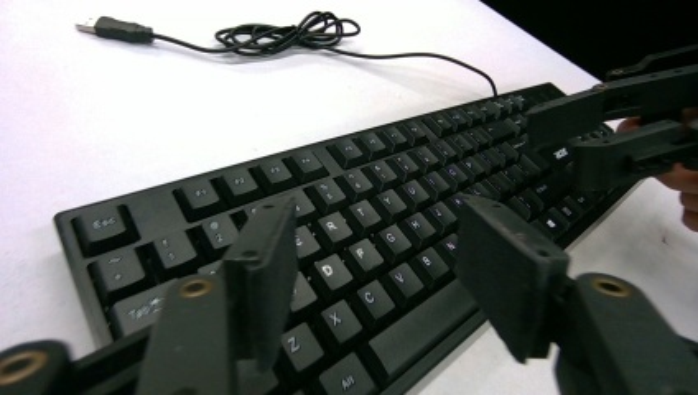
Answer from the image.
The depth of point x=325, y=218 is 7 in.
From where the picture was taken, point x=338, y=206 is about 7 in away.
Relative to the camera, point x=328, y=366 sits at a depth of 5 in.
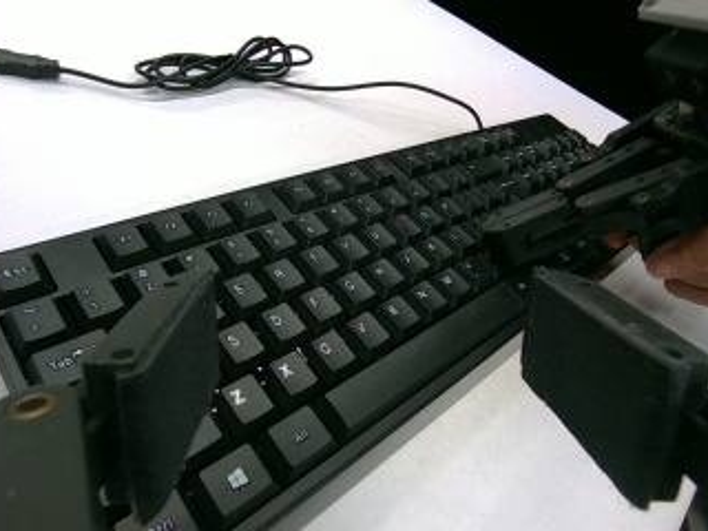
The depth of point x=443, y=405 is 8 in.
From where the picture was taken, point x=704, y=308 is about 13 in away.
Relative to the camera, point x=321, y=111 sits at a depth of 13 in.
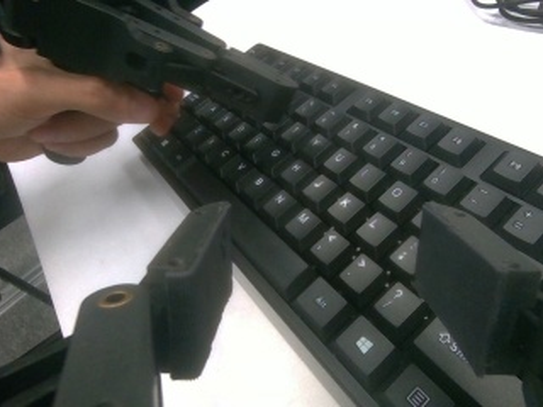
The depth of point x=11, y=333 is 42 in.
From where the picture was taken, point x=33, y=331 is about 42 in away.
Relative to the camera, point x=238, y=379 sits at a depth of 6 in.
